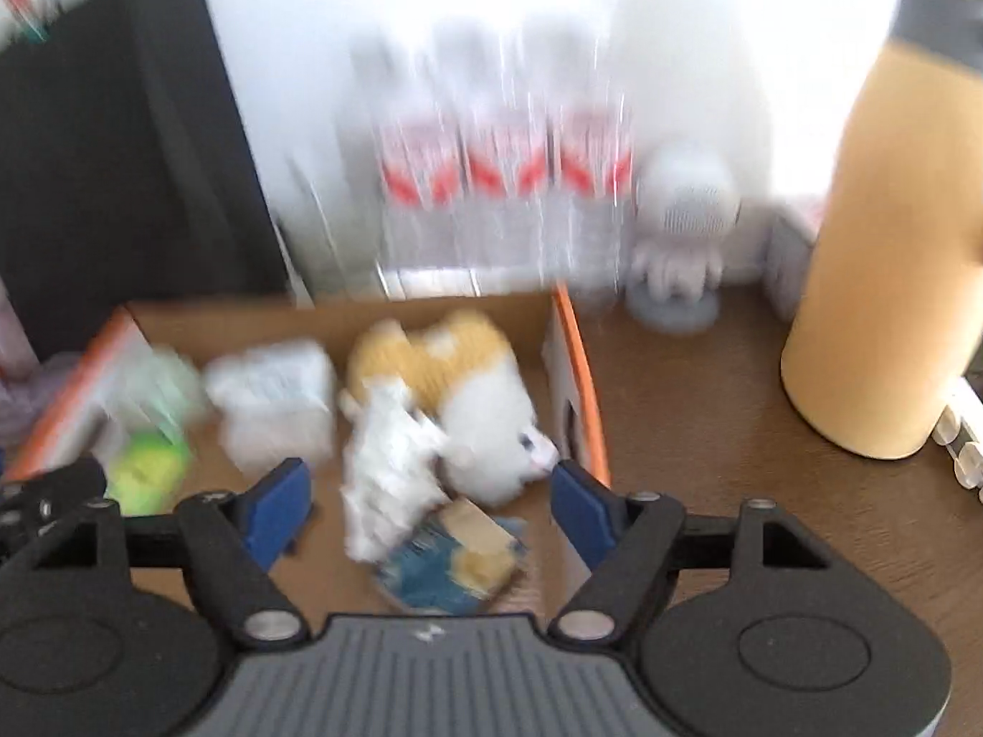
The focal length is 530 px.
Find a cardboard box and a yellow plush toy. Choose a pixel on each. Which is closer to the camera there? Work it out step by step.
Cardboard box: at (320, 581), depth ≈ 26.9 cm
Yellow plush toy: at (464, 345), depth ≈ 31.8 cm
Comparison: 26.9 < 31.8
Closer to the camera: cardboard box
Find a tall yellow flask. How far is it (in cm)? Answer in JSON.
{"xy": [886, 270], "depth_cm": 21.7}
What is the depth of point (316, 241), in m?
0.410
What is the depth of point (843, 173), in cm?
24.3
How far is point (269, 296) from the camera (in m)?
0.429
